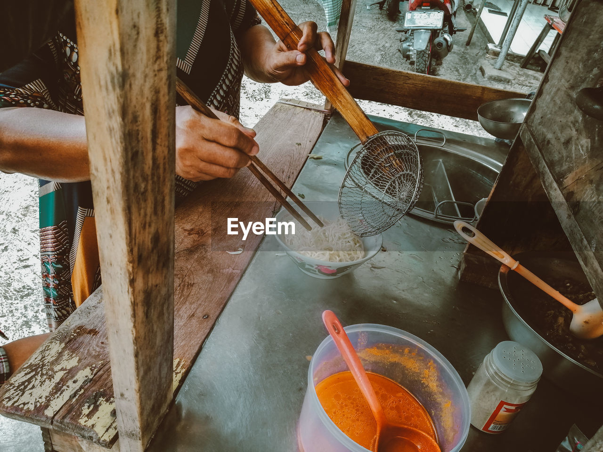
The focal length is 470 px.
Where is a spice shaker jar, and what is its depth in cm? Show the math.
Location: (503, 385)
Edge pixels: (480, 428), (523, 346)
Apparent size = √((523 - 480)² + (428 - 346)²) = 93 px
Real size ≈ 10.2 cm
Distance = focal length · real size / apparent size = 470 · 10.2 / 93 = 51.5 cm
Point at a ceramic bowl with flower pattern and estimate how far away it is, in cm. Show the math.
Location: (327, 265)
Edge pixels: (276, 235), (371, 258)
Apparent size = √((371 - 276)² + (258 - 235)²) = 98 px
Real size ≈ 14.3 cm
Distance = focal length · real size / apparent size = 470 · 14.3 / 98 = 68.6 cm
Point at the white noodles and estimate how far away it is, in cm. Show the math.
Location: (327, 242)
Edge pixels: (282, 237), (363, 247)
Apparent size = √((363 - 282)² + (247 - 237)²) = 82 px
Real size ≈ 12.7 cm
Distance = focal length · real size / apparent size = 470 · 12.7 / 82 = 72.8 cm
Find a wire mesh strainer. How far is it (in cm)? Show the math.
Location: (381, 183)
Edge pixels: (355, 232), (405, 135)
Apparent size = √((405 - 355)² + (232 - 135)²) = 109 px
Real size ≈ 17.3 cm
Distance = focal length · real size / apparent size = 470 · 17.3 / 109 = 74.6 cm
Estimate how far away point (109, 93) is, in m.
0.304
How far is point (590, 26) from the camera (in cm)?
54.0
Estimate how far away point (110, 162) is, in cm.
32.3
